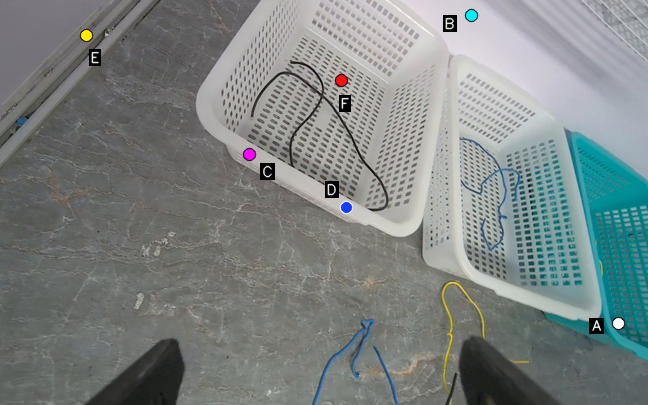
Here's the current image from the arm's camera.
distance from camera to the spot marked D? As far as I can tell, the spot marked D is 286 mm from the camera.
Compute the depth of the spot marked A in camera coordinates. The image puts the spot marked A at a depth of 569 mm.
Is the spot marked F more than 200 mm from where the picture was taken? yep
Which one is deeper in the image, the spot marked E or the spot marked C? Comparing the spot marked E and the spot marked C, the more distant object is the spot marked E.
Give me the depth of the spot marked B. Along the camera's viewing axis, the spot marked B is 455 mm out.
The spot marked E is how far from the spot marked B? The direct distance between the spot marked B and the spot marked E works out to 574 mm.
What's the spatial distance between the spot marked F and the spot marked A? As the crow flies, the spot marked F to the spot marked A is 683 mm.
